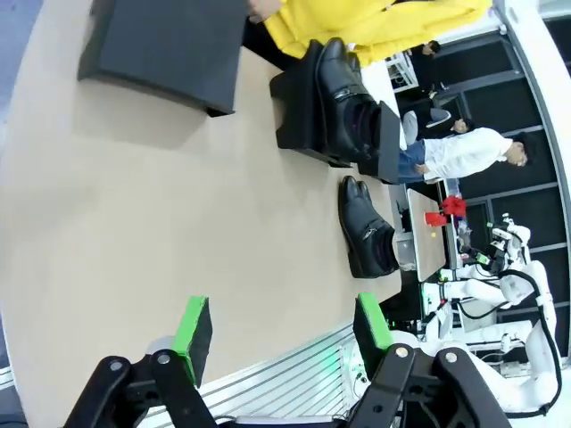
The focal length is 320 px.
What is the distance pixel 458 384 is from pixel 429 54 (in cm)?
467.7

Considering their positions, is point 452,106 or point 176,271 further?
point 452,106

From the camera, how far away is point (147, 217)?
1.235ft

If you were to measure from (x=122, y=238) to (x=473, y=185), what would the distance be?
4.531 meters

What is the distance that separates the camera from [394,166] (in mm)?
1072

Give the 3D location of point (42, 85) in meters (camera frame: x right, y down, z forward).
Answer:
(-0.275, -0.152, 0.270)

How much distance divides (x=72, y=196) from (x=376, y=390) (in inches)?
13.44

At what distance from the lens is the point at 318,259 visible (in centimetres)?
69.1

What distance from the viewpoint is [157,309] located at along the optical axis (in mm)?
363

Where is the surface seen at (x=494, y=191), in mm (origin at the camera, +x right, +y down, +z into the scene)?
(2807, -372, 3688)

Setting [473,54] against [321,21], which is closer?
[321,21]

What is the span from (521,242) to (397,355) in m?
2.255

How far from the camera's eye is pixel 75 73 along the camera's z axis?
1.004 ft

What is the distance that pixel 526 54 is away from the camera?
2646mm

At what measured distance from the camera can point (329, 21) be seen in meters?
0.616

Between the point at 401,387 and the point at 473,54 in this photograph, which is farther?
the point at 473,54

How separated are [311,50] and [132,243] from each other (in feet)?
1.678

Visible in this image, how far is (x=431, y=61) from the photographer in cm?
370.0

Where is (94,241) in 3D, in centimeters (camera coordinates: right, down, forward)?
(-20.9, 2.4, 31.2)

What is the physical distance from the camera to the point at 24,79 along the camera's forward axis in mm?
250

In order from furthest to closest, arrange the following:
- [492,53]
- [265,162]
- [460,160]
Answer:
[492,53] > [460,160] > [265,162]

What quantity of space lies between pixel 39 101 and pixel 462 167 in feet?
7.824

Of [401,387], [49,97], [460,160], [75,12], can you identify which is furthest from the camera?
[460,160]
